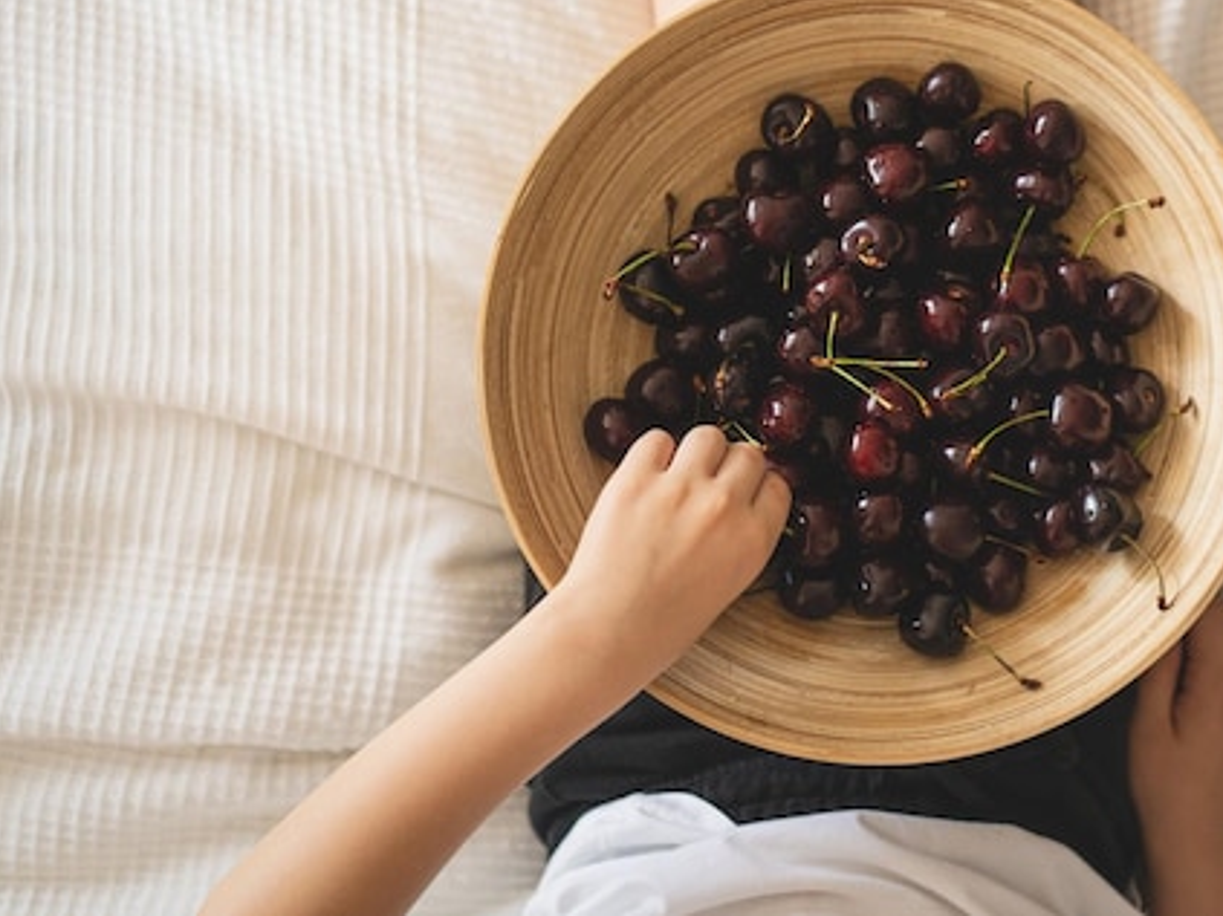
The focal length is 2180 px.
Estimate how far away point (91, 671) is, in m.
0.868
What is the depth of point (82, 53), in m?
0.893
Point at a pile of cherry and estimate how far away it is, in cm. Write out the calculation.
Position in the image: (903, 351)
Edges: (776, 96), (1024, 588)
Apparent span = √((1024 − 776)² + (588 − 96)²) = 551 px
Physical span ≈ 20.9 cm
Distance = focal length × physical span ÷ apparent span = 2180 × 20.9 ÷ 551 = 82.7 cm
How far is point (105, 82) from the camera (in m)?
0.892
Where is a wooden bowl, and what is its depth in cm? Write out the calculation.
Position in the image: (695, 157)
Edges: (602, 76), (1198, 614)
Apparent span = √((1198 − 602)² + (614 − 76)²) = 803 px
Physical span ≈ 30.2 cm
Distance = focal length × physical span ÷ apparent span = 2180 × 30.2 ÷ 803 = 82.0 cm
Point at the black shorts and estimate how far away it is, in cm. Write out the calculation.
Position in the image: (779, 784)
Edges: (547, 767), (1131, 801)
Apparent span = √((1131 − 547)² + (801 − 767)²) = 585 px
Physical span ≈ 23.3 cm
Distance = focal length × physical span ÷ apparent span = 2180 × 23.3 ÷ 585 = 86.8 cm
